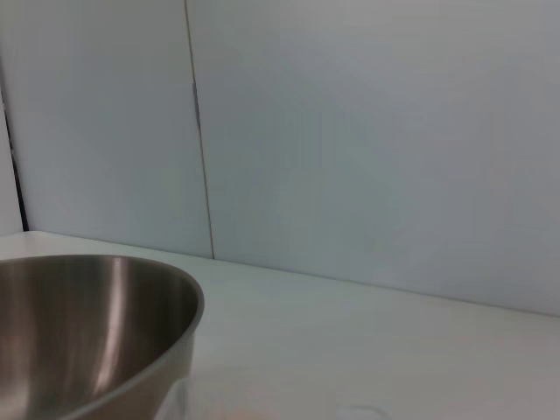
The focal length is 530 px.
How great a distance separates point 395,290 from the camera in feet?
1.63

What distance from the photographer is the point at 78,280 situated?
32.4 centimetres

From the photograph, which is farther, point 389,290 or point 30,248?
point 30,248

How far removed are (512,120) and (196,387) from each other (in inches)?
11.77

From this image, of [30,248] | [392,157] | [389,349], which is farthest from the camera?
[30,248]

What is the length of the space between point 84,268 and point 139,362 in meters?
0.07

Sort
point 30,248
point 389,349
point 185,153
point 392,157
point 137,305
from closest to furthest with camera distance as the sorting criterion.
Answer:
point 137,305 → point 389,349 → point 392,157 → point 185,153 → point 30,248

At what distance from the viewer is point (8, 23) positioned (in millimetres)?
740

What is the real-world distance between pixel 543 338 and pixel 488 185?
0.398 feet

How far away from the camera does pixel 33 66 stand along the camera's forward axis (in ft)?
2.40

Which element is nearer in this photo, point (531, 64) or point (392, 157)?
point (531, 64)

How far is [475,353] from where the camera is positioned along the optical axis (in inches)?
14.56

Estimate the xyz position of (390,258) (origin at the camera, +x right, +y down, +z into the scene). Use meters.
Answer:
(0.097, 0.044, 0.492)

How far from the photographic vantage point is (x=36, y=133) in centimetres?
76.7

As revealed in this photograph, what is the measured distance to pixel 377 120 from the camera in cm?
46.4

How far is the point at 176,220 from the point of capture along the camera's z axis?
64.4 centimetres

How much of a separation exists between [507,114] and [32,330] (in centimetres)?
36.1

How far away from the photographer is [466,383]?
1.094ft

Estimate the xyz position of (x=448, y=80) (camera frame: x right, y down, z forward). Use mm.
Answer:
(129, -104, 423)

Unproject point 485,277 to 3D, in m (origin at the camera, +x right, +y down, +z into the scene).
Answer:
(0.167, 0.056, 0.447)

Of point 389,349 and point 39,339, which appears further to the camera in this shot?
point 389,349

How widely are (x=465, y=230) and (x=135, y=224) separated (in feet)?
1.39

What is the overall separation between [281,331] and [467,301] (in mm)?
166
